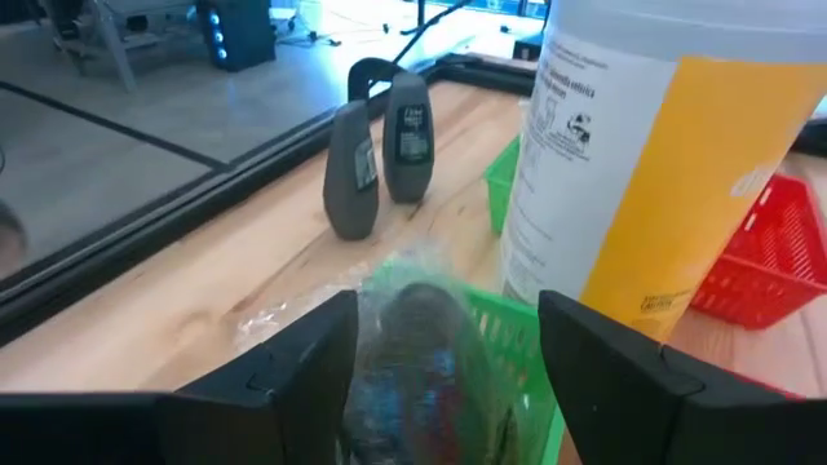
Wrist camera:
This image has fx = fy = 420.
Q: Shift the hand to face the yellow wipes canister at 681,83: how much over and up or down? Report lengths in inches. Roughly is fine. Write numbers in words.
A: Right: three inches, then up: two inches.
Q: What is the projected distance from the fingertips to the green tray at 500,169 along the approach direction? Report lengths in inches. Roughly is fine. Write numbers in words.
A: Ten inches.
Q: How far away along the pointing direction is the yellow wipes canister at 681,83 from the gripper fingertips? Report lengths in inches. Roughly is fine. Write numbers in words.
A: Two inches.
Q: Is the green tray at 500,169 left or right of the robot hand?
A: Right.
